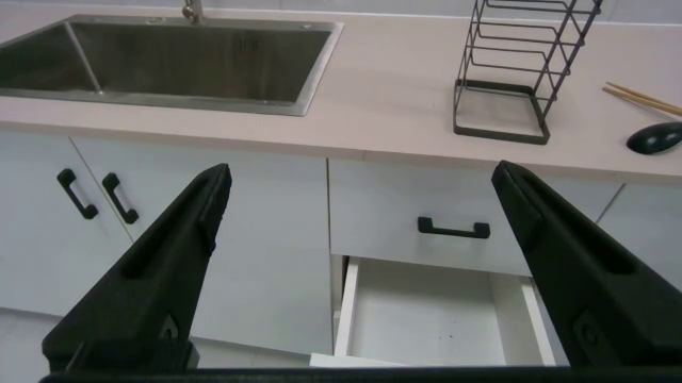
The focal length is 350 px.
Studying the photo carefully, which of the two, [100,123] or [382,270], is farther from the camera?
[382,270]

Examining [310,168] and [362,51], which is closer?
[310,168]

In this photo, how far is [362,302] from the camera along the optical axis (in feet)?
2.401

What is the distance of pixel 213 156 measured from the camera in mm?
494

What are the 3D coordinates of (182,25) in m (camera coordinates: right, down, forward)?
(-0.369, -0.409, 0.822)

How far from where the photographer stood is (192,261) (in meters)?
0.098

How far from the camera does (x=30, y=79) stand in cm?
77.8

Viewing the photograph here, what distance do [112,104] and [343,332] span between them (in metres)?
0.497

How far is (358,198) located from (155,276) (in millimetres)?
435

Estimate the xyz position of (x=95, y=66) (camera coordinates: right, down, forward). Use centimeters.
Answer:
(-64.3, -34.7, 91.7)

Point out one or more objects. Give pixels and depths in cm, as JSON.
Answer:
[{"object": "open drawer", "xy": [437, 313], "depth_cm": 71.6}]

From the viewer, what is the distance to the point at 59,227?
67.8 cm

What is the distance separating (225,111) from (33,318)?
41.68 inches

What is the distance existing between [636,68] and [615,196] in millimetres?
361

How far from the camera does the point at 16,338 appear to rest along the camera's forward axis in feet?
3.353

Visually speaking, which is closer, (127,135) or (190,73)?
(127,135)

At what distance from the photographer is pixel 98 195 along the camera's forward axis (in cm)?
59.8

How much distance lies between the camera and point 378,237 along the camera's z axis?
562 mm
